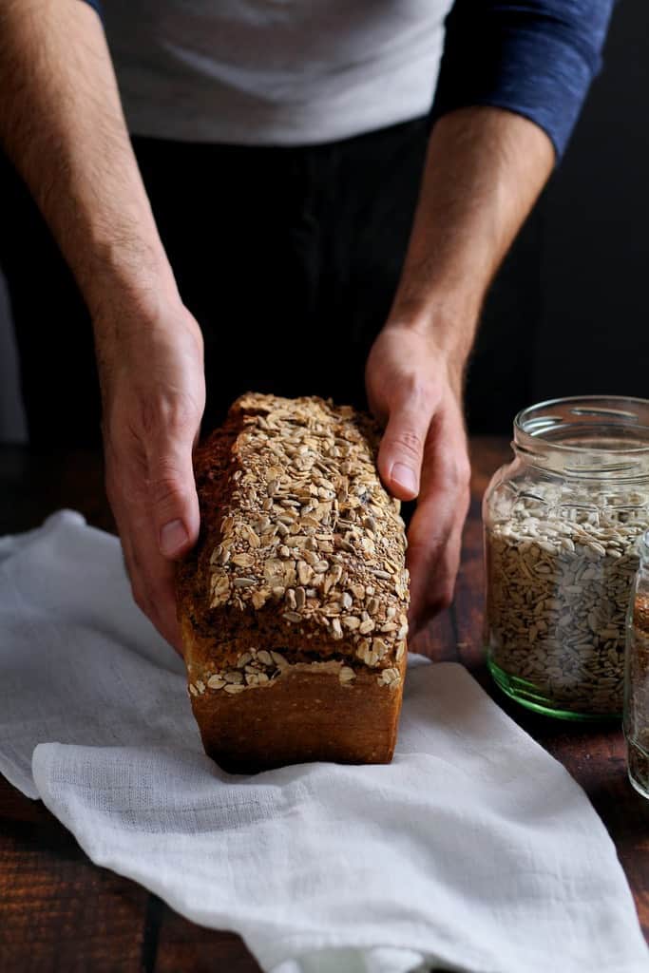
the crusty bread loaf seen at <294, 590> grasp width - 11 cm
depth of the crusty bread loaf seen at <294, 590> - 76 cm
